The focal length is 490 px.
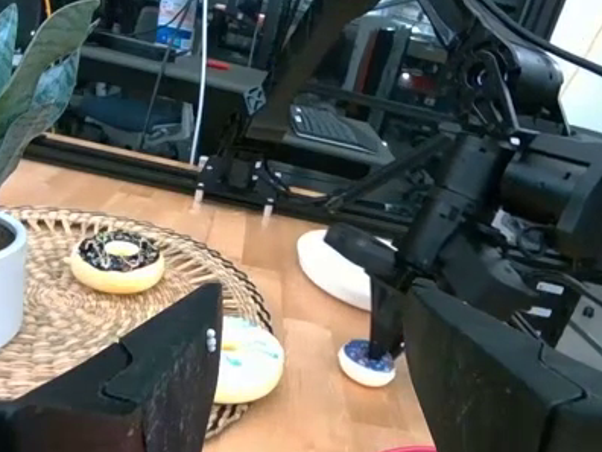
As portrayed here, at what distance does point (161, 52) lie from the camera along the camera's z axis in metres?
1.126

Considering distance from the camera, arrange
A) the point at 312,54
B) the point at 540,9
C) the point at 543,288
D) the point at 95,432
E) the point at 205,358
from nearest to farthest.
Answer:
the point at 95,432, the point at 205,358, the point at 312,54, the point at 540,9, the point at 543,288

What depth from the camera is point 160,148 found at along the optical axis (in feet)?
3.575

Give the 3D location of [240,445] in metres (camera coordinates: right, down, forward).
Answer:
(-0.040, 0.143, 0.319)

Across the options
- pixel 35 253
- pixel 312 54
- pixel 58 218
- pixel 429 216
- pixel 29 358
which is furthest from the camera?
pixel 312 54

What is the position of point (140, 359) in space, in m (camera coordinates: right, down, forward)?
(-0.022, 0.019, 0.067)

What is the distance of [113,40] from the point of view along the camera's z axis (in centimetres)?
111.2

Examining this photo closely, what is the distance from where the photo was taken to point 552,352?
0.248 ft

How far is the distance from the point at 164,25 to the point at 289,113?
0.923 meters

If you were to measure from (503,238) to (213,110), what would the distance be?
29.14 inches

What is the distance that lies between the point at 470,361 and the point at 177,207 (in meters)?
0.643

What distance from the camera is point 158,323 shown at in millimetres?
80

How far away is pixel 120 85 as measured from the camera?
1.036 m

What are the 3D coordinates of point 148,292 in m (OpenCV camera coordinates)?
(-0.143, 0.062, 0.452)

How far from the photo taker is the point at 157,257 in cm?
45.7

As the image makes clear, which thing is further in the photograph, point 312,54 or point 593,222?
point 312,54

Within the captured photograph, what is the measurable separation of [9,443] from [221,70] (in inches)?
47.50

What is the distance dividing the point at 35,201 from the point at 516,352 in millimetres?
629

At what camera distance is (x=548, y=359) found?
7.2 centimetres

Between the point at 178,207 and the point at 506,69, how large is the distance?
1.520ft

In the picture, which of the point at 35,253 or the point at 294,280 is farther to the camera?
the point at 294,280

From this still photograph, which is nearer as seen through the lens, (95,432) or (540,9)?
(95,432)

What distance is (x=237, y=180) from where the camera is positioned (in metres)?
0.761
